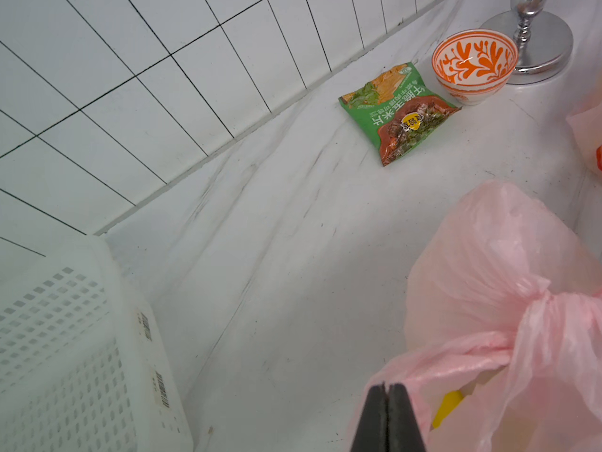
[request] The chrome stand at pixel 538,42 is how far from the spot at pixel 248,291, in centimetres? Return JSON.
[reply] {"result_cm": 52.1}
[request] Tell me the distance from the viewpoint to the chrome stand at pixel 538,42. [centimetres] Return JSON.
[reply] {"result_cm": 39.9}
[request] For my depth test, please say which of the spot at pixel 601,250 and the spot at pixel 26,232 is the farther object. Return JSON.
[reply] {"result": "spot at pixel 26,232"}
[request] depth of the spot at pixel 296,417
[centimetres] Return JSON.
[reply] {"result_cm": 32.4}
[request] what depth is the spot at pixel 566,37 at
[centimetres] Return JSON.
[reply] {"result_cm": 38.4}
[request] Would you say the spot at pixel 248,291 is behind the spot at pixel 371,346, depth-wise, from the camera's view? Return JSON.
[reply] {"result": true}
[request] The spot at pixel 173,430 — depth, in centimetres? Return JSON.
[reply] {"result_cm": 32.8}
